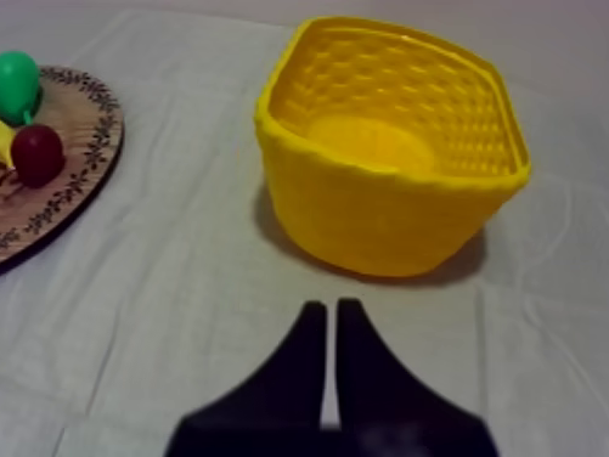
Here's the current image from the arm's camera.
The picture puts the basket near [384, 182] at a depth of ten inches.
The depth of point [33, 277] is twelve inches.
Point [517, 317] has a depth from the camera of thirteen inches.
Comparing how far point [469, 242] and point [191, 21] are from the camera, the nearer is point [469, 242].
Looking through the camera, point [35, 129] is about thirteen inches away.
